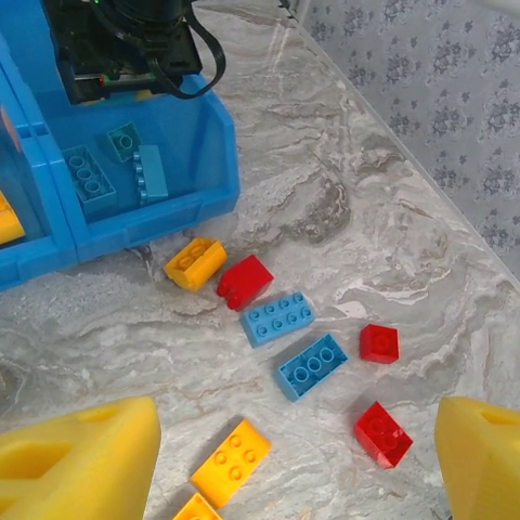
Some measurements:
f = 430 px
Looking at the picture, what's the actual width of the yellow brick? 5.5cm.
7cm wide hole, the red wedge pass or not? Yes.
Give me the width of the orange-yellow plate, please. 3.2cm.
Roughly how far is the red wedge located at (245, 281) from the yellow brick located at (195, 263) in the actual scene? 4.8cm.
